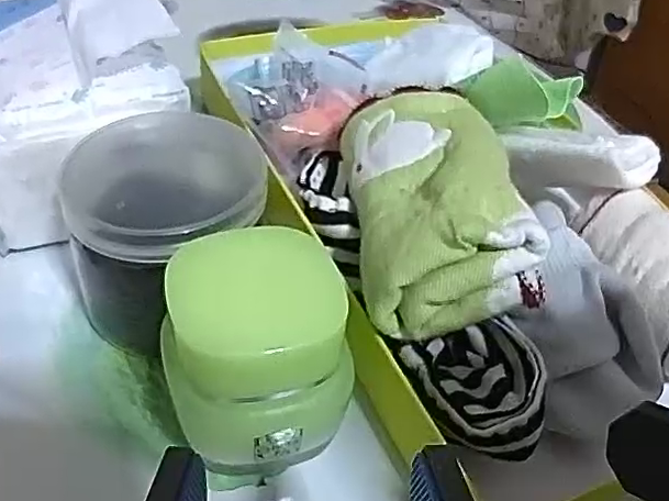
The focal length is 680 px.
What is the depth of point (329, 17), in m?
0.443
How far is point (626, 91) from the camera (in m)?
1.026
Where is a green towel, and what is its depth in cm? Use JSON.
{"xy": [433, 214], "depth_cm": 19.2}
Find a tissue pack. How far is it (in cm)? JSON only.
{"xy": [64, 92], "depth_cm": 23.2}
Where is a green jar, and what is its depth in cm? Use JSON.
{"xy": [257, 345], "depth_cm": 16.6}
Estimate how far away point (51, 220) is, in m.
0.258
